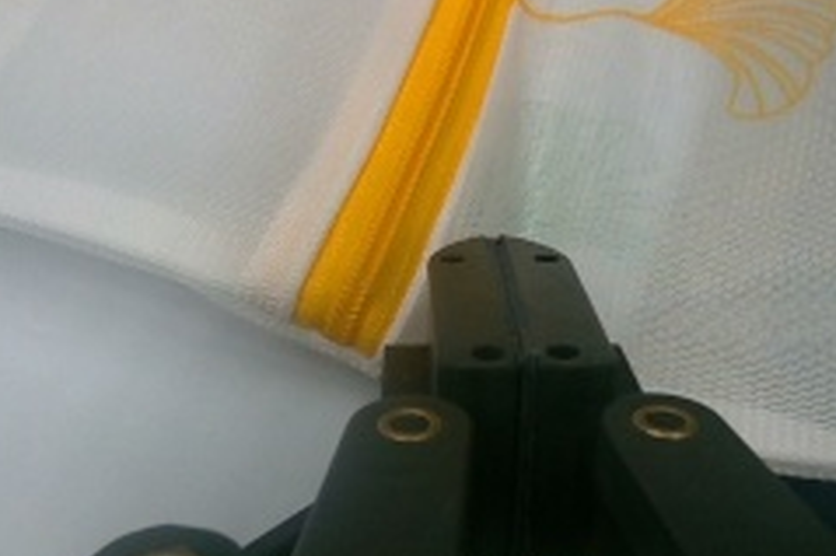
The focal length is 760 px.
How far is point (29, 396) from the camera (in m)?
0.11
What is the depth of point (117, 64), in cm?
12.7
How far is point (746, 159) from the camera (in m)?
0.12
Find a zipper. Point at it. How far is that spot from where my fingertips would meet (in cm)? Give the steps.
Where the fingertips would meet: pixel (513, 372), depth ~ 11.2 cm
Zipper: pixel (414, 138), depth ~ 12.0 cm
Ahead = object depth - fingertip depth = 12.0 - 11.2 = 0.8 cm
Right of the fingertips ~ -1.5 cm
Down from the fingertips ~ -3.7 cm
Distance = sqrt(ahead**2 + right**2 + down**2) = sqrt(0.8**2 + (-1.5)**2 + (-3.7)**2) = 4.1 cm
